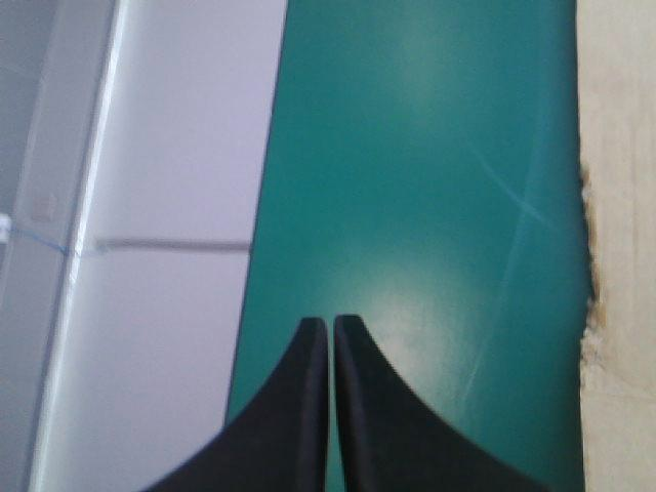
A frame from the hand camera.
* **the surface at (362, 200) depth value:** 33.7 centimetres
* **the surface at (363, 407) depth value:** 7.8 centimetres
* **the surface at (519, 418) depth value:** 26.8 centimetres
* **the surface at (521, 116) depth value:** 29.8 centimetres
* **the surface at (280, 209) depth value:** 36.9 centimetres
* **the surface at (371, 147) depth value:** 34.2 centimetres
